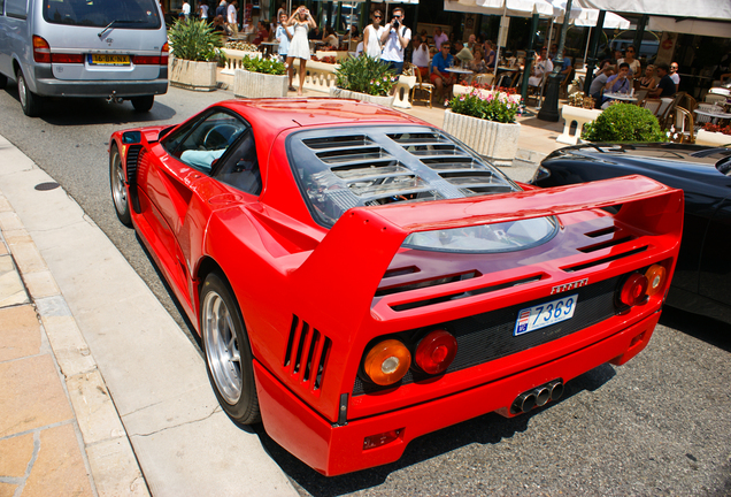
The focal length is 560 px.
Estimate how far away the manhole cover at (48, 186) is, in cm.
590.0
